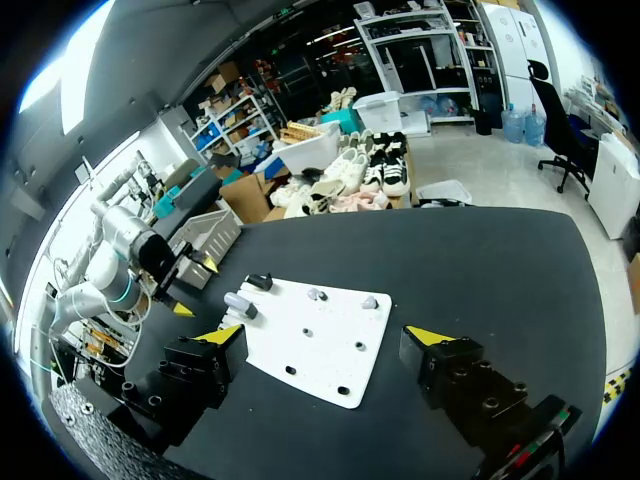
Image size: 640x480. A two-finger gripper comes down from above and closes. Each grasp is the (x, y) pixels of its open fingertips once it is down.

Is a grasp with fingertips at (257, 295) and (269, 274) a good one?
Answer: Yes

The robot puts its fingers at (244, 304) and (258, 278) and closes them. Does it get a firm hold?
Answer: No

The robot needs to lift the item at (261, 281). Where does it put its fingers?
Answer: [[250, 292], [271, 276]]

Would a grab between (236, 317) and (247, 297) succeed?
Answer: Yes

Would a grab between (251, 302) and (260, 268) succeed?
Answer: No

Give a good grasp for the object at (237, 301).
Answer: [[238, 319], [250, 297]]

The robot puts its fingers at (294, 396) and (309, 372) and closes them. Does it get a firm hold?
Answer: No

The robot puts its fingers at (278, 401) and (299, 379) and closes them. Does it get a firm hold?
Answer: No

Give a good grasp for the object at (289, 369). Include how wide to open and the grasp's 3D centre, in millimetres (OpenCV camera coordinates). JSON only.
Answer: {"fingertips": [[286, 379], [299, 362]], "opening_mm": 32, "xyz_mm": [-42, 162, 250]}

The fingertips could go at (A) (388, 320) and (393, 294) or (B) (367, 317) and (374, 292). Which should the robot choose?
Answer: B

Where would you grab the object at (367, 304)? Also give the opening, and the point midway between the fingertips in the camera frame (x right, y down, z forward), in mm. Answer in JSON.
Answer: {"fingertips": [[363, 297], [378, 315]], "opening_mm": 36, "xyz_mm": [62, 74, 271]}

